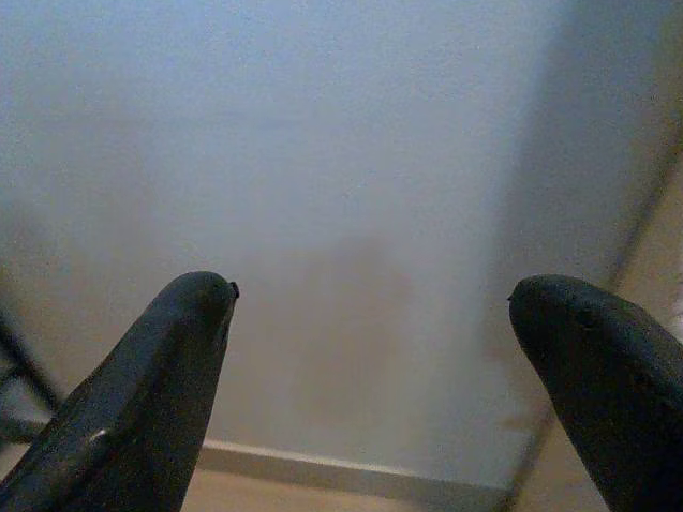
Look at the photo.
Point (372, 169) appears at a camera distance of 16 inches.
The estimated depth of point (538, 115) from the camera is 14 inches.
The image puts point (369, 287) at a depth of 19 inches.
